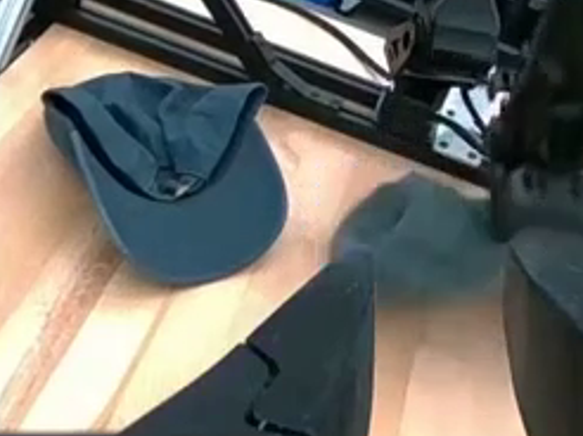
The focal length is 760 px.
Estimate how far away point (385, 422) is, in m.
0.545
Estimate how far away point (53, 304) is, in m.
0.536
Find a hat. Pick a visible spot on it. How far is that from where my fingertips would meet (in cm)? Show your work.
Where the fingertips would meet: pixel (434, 274), depth ≈ 10.9 cm
Hat: pixel (159, 140), depth ≈ 65.4 cm
Forward = object depth − fingertip depth = 65.4 − 10.9 = 54.5 cm
Right of the fingertips ≈ -18.4 cm
Down from the fingertips ≈ -2.2 cm
Distance = √(forward² + right² + down²) = √(54.5² + (-18.4)² + (-2.2)²) = 57.6 cm
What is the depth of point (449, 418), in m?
0.563
